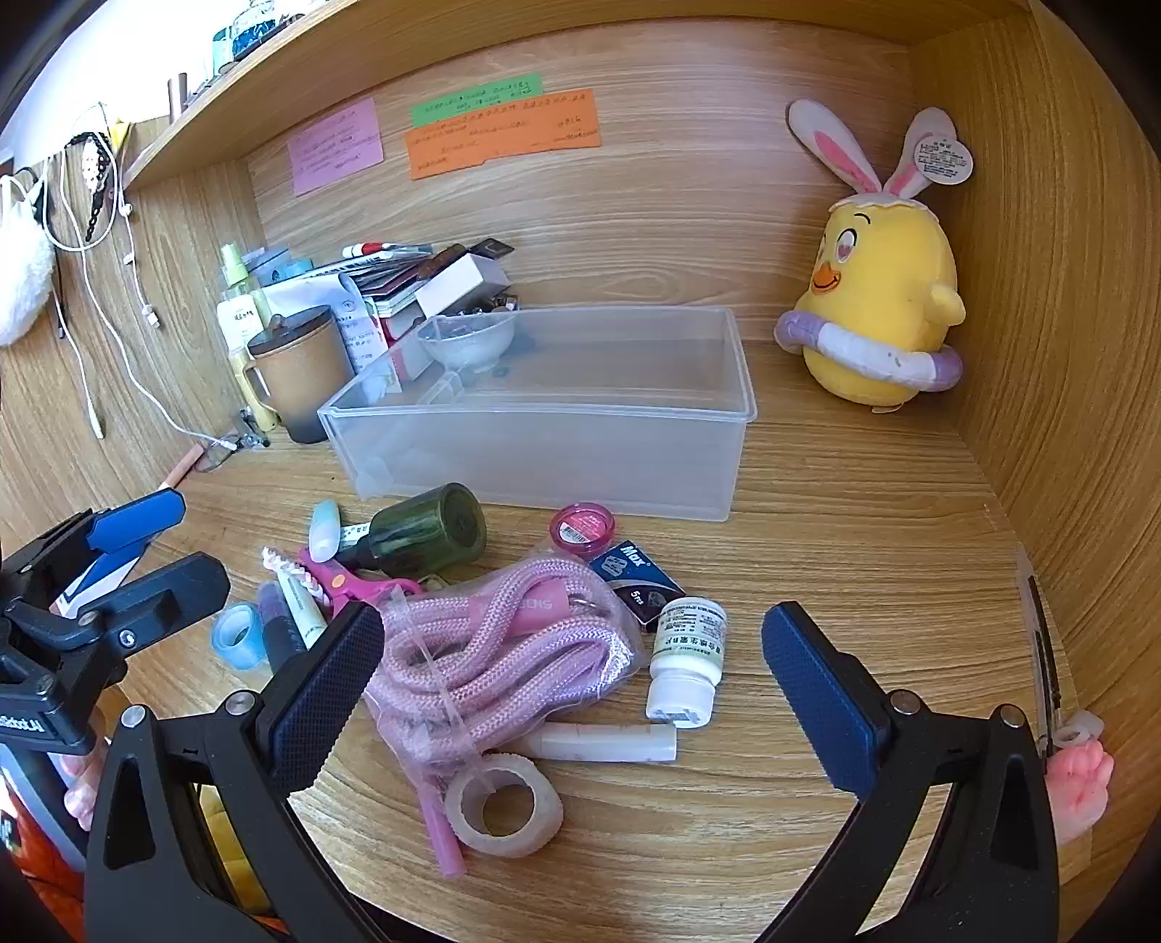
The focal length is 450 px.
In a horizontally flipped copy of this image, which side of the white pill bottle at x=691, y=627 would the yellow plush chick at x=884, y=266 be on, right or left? left
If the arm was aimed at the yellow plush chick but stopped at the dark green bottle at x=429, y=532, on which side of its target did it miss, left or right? left
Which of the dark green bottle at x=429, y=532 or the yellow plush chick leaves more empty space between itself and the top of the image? the dark green bottle
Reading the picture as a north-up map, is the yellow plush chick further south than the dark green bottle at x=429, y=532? no
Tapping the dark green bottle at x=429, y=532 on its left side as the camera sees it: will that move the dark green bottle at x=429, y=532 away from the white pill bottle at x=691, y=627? no
